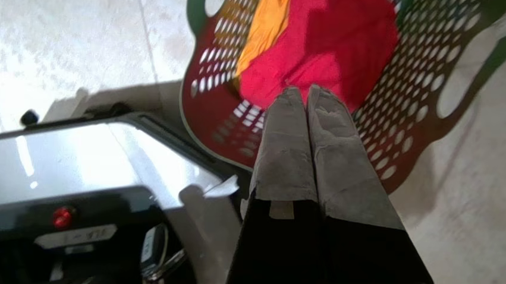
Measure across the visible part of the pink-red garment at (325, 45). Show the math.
Physical size ≈ 17.5 cm
Edge pixels: (287, 26), (380, 74)
Size in the image = √((380 − 287)² + (74 − 26)²) = 105 px
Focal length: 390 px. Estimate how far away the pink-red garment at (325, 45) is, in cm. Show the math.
Depth = focal length × physical size ÷ size in the image = 390 × 17.5 ÷ 105 = 65.0 cm
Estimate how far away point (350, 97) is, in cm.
63.0
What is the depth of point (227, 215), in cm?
51.8
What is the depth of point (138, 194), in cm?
52.8
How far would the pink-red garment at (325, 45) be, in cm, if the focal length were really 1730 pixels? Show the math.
Depth = focal length × physical size ÷ size in the image = 1730 × 17.5 ÷ 105 = 288.3 cm
